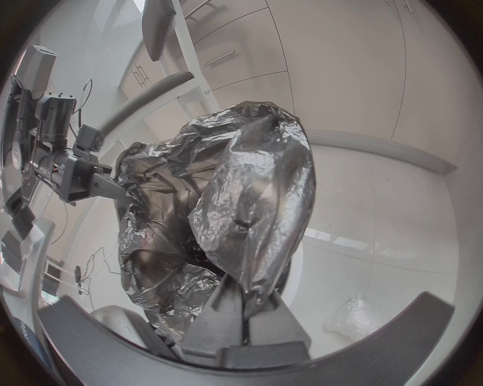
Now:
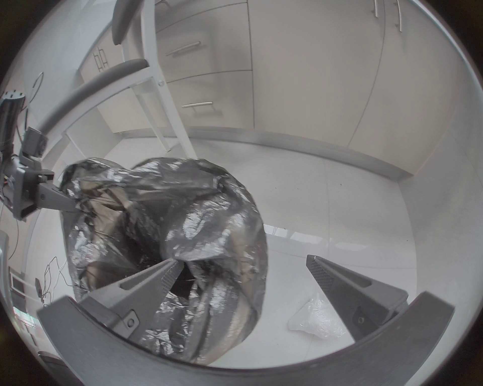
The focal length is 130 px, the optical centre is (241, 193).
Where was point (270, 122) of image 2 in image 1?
[311, 119]
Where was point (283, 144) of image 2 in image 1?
[326, 141]
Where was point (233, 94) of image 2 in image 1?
[273, 95]
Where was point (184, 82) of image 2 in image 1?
[225, 89]
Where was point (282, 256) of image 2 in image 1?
[326, 253]
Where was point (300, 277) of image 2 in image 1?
[344, 276]
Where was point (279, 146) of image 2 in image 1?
[322, 143]
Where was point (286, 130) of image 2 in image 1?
[329, 126]
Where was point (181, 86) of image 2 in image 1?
[222, 93]
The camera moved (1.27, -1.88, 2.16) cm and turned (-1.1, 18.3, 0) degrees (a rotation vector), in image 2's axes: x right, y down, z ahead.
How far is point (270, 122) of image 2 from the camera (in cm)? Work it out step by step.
Same point in image 1: (311, 119)
Lens distortion: too large to triangulate
Estimated depth ≈ 44.6 cm
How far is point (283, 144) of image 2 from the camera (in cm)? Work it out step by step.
Same point in image 1: (326, 141)
Lens distortion: too large to triangulate
Estimated depth ≈ 56.8 cm
